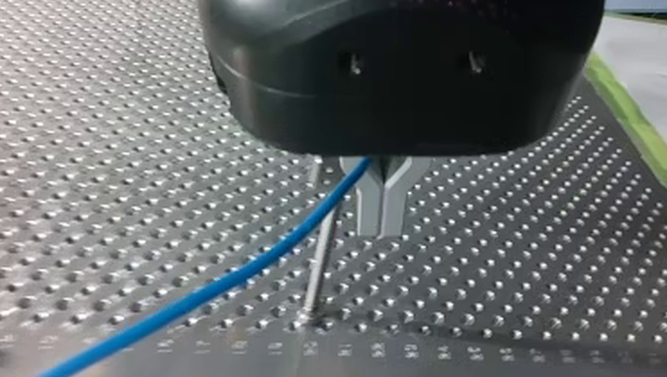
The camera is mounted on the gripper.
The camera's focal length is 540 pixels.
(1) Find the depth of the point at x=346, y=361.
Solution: around 307 millimetres
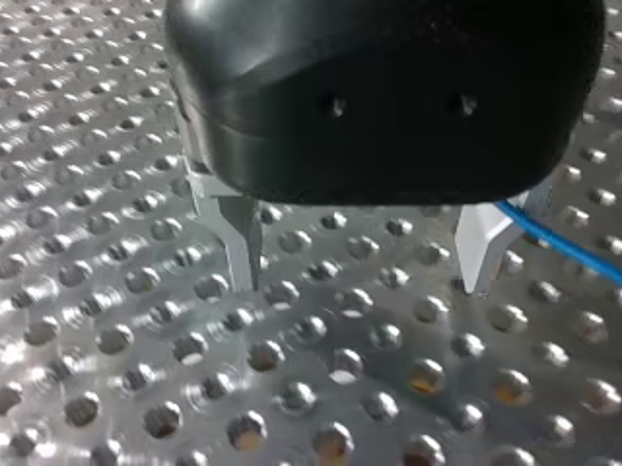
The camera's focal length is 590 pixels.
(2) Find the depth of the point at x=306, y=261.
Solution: around 171 millimetres
